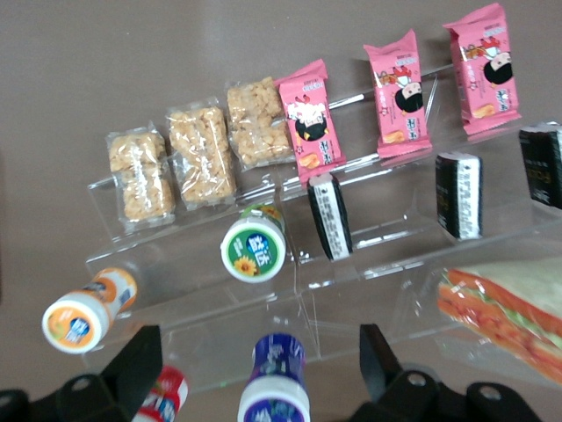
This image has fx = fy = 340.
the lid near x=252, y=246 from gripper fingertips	136 millimeters.
